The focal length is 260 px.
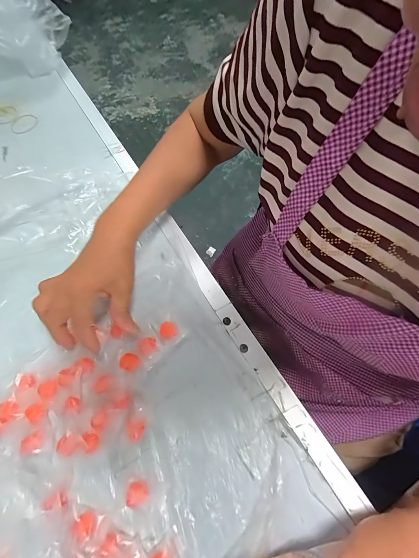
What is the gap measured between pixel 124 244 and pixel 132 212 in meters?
0.038

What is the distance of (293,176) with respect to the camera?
0.224m

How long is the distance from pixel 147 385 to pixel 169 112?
1.763 meters

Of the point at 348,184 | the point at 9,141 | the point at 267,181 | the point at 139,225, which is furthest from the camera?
the point at 9,141

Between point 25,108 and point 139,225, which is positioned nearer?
point 139,225

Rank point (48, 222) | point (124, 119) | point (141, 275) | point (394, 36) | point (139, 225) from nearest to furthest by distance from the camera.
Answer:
point (394, 36) < point (139, 225) < point (141, 275) < point (48, 222) < point (124, 119)

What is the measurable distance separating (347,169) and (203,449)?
299mm

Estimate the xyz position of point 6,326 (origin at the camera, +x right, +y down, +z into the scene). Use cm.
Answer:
(-26.7, 6.2, 34.6)

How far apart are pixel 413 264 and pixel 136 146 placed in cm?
159.9

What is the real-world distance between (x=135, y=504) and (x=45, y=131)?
61.2 cm

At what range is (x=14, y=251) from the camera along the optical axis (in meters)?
0.387

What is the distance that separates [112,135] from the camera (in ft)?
1.570

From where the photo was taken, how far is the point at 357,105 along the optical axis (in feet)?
0.561

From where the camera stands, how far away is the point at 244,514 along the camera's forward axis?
26.1 centimetres

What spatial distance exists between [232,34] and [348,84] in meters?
2.547

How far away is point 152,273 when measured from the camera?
36.1 centimetres

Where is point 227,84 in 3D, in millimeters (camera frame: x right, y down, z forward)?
(19, -201, 272)

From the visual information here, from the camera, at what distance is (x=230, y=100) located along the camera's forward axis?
0.271m

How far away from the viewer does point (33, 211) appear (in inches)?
15.82

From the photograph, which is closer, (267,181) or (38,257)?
(267,181)

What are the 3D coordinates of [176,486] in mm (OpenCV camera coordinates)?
(-34, 211, 267)

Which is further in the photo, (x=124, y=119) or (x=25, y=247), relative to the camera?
(x=124, y=119)

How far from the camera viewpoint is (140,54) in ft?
6.596
